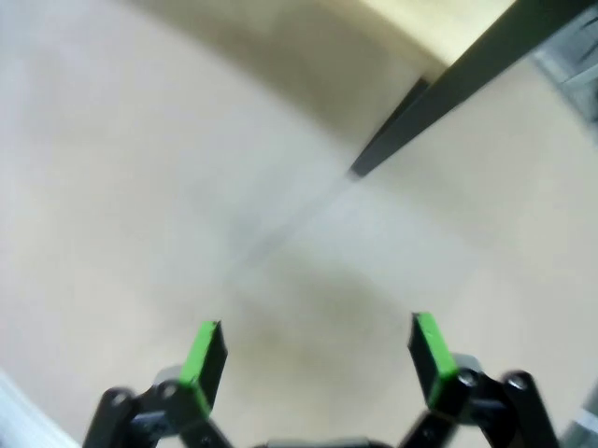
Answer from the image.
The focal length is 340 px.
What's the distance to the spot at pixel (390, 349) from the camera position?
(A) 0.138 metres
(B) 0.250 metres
B

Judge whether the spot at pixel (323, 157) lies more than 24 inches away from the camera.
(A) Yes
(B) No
B

